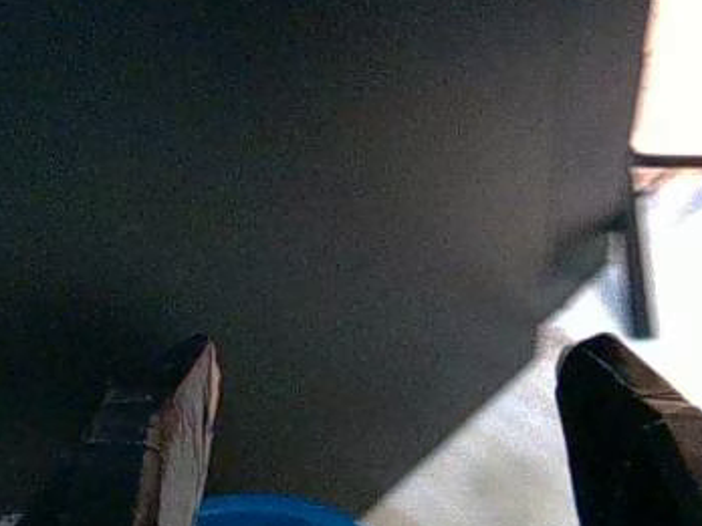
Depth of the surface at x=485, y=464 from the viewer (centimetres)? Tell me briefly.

It's 82.9 centimetres away.

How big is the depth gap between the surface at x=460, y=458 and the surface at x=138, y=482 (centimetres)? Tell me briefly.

It's 76.2 centimetres farther away.

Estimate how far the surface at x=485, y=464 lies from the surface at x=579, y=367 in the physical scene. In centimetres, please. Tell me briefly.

That's roughly 76.0 centimetres.

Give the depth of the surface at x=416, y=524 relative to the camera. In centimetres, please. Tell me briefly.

Depth: 79.0 centimetres.

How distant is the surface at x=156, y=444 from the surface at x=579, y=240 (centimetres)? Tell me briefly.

Roughly 85.2 centimetres in a straight line.

